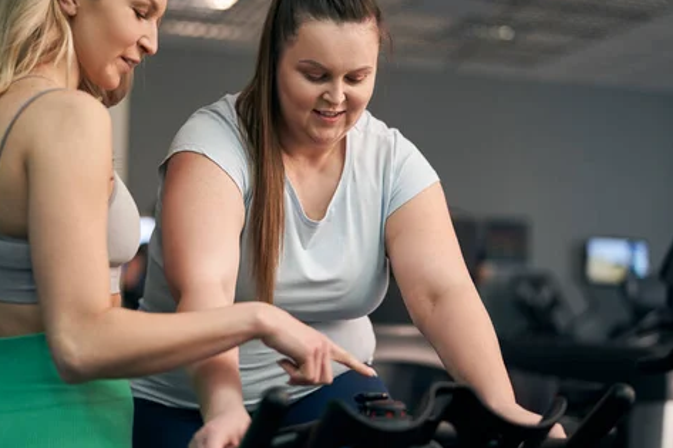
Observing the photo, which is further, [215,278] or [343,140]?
[343,140]

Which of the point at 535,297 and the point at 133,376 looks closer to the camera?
the point at 133,376

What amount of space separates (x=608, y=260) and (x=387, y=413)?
26.4ft

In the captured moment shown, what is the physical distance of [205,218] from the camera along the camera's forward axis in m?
1.25

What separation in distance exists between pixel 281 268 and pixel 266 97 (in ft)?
0.82

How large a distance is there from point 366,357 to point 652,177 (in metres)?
8.65

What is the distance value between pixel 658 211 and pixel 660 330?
439 cm

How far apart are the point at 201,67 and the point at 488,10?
2586mm

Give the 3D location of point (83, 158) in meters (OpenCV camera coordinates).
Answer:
(-0.27, -0.07, 1.02)

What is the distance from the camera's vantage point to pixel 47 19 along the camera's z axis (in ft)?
3.75

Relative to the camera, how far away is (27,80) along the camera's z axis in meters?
1.11

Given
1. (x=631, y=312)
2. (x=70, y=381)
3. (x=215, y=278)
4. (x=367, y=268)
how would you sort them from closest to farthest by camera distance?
(x=70, y=381) < (x=215, y=278) < (x=367, y=268) < (x=631, y=312)

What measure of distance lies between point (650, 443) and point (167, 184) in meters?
1.90

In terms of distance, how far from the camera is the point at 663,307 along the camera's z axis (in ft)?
21.9

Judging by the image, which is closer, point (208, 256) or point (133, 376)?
point (133, 376)

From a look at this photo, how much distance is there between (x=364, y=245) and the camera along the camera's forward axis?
1418 mm

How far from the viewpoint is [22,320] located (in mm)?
1090

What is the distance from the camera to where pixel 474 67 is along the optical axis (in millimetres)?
8647

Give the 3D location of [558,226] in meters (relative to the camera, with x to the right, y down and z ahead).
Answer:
(2.13, 0.03, 9.19)

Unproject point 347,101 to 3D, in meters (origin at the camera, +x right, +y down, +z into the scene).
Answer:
(0.02, -0.17, 1.35)

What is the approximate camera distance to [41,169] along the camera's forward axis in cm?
101

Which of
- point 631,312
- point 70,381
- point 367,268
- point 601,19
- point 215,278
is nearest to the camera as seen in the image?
point 70,381

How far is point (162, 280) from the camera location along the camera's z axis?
136 centimetres
